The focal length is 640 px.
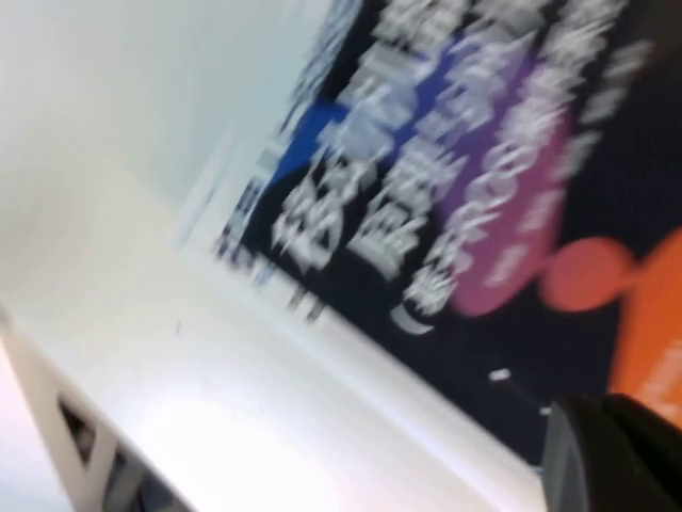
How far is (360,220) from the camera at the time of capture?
242 millimetres

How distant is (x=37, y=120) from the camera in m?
0.432

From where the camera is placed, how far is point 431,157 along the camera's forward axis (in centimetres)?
22.9

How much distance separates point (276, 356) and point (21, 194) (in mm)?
230

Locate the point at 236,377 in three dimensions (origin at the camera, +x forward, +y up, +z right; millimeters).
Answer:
(335, -55, -53)

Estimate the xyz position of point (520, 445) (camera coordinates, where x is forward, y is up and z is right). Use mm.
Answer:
(206, -55, 57)

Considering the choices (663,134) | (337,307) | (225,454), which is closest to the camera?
(663,134)

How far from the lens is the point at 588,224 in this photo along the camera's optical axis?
0.201 m

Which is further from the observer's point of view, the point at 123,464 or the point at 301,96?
the point at 123,464

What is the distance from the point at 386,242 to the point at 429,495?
117 mm

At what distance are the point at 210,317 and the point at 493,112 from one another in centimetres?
19.3

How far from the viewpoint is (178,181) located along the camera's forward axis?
14.49 inches

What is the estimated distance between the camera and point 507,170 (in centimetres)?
21.5

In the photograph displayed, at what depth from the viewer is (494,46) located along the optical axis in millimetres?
221

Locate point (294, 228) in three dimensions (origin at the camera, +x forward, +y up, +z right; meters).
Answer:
(0.260, 0.017, -0.018)

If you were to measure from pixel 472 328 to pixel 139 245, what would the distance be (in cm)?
23.1

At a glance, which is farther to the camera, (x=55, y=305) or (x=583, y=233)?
(x=55, y=305)

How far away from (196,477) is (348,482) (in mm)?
92

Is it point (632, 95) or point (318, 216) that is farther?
point (318, 216)

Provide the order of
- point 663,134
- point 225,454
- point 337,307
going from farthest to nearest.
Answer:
point 225,454, point 337,307, point 663,134

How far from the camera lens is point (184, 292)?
358 mm

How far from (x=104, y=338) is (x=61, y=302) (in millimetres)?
46

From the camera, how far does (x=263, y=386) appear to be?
1.071 ft
